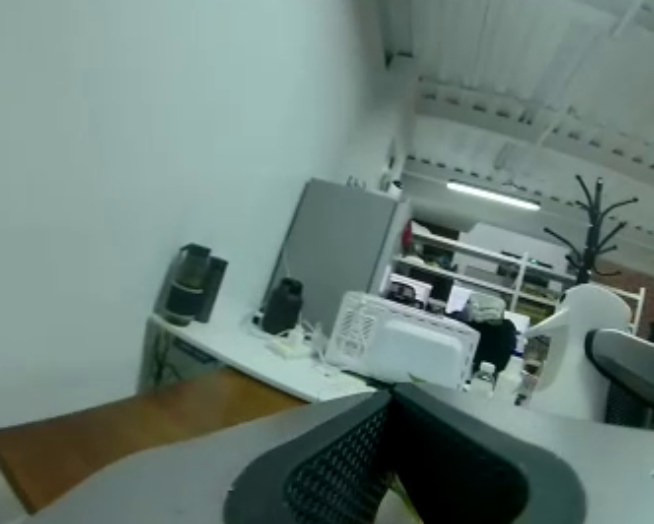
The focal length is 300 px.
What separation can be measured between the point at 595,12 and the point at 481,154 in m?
2.119

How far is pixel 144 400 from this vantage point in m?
0.507

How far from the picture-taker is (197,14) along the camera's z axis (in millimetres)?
590

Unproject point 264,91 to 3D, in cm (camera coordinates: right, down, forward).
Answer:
(-23.3, -59.0, 94.9)

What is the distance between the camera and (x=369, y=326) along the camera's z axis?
88.6 centimetres

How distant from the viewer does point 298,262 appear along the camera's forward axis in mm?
1446

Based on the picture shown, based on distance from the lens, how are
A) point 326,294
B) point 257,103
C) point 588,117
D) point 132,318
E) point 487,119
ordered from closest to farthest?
point 132,318, point 257,103, point 326,294, point 588,117, point 487,119

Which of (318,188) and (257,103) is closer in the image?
(257,103)

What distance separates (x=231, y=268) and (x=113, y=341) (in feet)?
1.665

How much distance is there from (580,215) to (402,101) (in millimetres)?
2853

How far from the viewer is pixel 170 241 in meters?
0.834

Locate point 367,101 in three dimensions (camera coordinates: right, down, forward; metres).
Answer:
(0.255, -1.103, 1.851)

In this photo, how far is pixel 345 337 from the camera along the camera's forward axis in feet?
2.972

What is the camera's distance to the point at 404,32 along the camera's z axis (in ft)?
5.535

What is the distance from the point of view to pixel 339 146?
5.564ft

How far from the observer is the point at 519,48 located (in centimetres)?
138.5

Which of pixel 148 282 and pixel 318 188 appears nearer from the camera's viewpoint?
pixel 148 282

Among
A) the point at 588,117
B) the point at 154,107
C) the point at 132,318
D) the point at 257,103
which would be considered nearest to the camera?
the point at 154,107

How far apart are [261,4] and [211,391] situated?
1.077m

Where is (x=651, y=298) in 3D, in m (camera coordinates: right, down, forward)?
(3.892, 0.574, 2.378)

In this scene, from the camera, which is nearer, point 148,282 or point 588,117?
point 148,282

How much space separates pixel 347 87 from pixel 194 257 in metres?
1.264

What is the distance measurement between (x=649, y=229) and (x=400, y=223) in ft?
12.378
